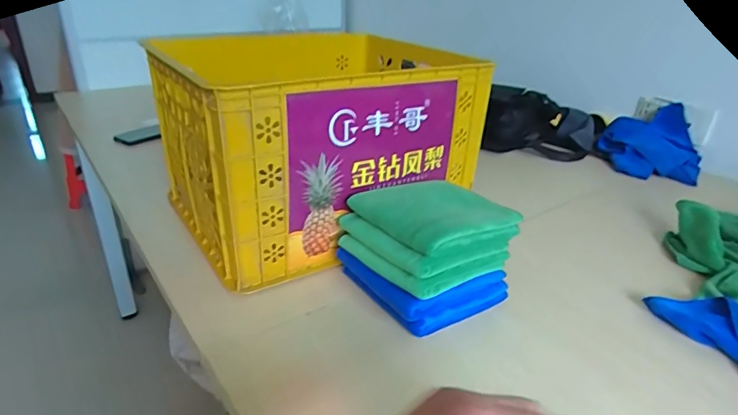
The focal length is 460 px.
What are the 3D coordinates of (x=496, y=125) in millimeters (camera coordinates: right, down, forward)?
(382, -246, 1392)

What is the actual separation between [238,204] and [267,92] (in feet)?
0.495

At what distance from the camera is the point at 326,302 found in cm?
65.1

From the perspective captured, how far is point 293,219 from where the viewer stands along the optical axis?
0.637m

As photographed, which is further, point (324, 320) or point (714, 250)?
point (714, 250)

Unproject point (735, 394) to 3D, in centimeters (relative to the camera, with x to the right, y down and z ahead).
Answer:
(41.3, 21.1, 52.3)

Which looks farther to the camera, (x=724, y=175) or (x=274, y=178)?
(x=724, y=175)

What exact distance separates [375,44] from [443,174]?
451 mm

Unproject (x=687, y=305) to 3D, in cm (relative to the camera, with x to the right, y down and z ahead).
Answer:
(42.8, 13.2, 62.4)

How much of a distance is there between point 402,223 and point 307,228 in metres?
0.160

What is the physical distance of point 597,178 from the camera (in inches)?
45.36

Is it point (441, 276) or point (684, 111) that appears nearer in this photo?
point (441, 276)

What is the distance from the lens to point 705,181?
46.13 inches

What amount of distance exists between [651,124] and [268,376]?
121.8 cm

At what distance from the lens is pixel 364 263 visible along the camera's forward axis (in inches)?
24.15

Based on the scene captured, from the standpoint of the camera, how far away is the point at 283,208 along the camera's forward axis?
24.44 inches

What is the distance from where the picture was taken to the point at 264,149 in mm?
578

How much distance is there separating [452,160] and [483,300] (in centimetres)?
26.4

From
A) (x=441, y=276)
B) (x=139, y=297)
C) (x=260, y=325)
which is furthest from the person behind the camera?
(x=139, y=297)

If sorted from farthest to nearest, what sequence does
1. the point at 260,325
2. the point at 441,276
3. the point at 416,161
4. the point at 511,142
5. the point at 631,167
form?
the point at 511,142
the point at 631,167
the point at 416,161
the point at 260,325
the point at 441,276

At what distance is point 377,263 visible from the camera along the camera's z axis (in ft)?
1.936

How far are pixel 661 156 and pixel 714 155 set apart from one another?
0.160 m

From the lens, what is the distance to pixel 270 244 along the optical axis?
25.08 inches
